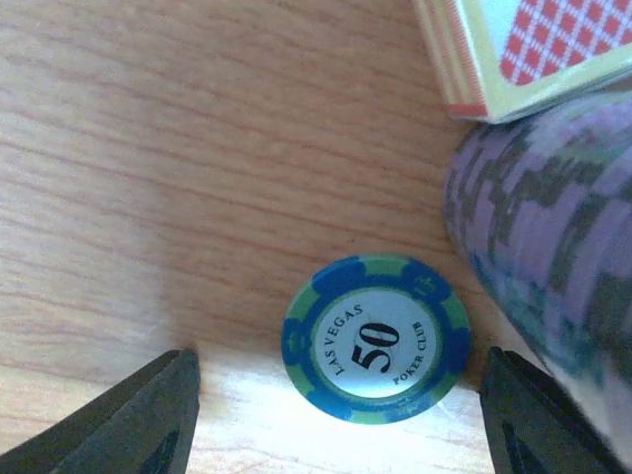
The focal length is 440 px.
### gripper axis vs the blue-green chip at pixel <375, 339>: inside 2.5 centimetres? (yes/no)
yes

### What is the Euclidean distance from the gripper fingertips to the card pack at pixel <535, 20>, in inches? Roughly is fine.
3 inches

